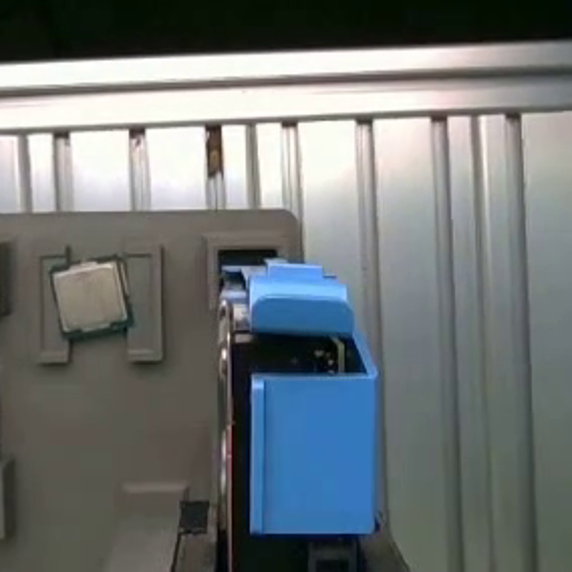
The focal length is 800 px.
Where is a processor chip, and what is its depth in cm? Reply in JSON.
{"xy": [91, 295], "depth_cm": 39.8}
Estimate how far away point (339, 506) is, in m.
0.12
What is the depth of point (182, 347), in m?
0.41
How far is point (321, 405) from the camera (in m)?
0.12
